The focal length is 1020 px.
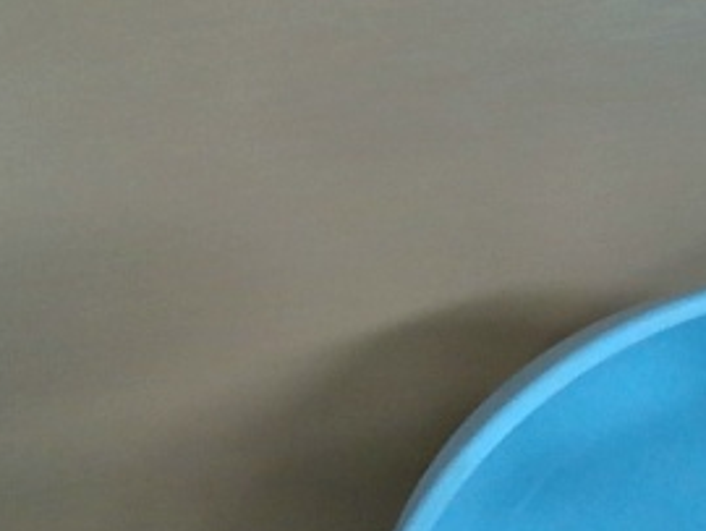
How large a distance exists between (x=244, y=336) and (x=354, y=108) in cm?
4.9

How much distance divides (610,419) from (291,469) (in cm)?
6.8

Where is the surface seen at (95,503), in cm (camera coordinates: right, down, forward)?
(-5.0, 4.7, 20.0)

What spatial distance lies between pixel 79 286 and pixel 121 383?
0.02m

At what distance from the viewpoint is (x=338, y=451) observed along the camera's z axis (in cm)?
20.4

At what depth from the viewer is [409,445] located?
0.21 metres

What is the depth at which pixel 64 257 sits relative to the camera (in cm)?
19.5

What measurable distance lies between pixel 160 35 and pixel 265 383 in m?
0.07

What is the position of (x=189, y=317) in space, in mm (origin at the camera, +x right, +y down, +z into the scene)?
(-31, 10, 198)

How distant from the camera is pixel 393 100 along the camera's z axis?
19.7 centimetres

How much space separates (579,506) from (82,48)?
0.400 feet

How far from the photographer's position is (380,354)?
20.3 cm

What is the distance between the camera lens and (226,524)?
20.4 centimetres

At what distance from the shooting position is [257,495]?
203 mm

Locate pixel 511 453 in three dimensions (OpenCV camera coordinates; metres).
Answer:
(0.027, 0.032, 0.169)

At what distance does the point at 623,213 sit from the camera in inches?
8.04

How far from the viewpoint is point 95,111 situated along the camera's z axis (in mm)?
193

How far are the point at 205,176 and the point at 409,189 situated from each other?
0.128 ft
